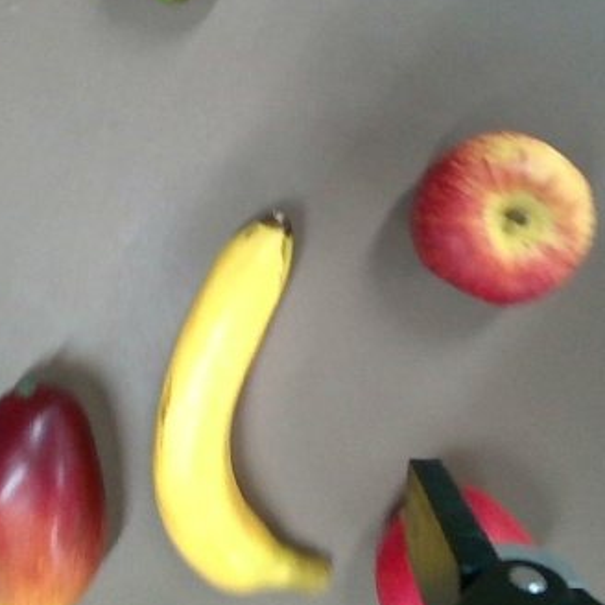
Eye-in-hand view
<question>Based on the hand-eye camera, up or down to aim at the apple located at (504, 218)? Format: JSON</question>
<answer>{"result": "up"}</answer>
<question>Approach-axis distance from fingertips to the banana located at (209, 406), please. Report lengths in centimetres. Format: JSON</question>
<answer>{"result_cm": 16.5}</answer>
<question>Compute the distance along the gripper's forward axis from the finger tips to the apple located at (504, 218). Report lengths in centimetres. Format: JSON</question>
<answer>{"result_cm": 13.1}</answer>
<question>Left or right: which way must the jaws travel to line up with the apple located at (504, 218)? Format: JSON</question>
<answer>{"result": "right"}</answer>
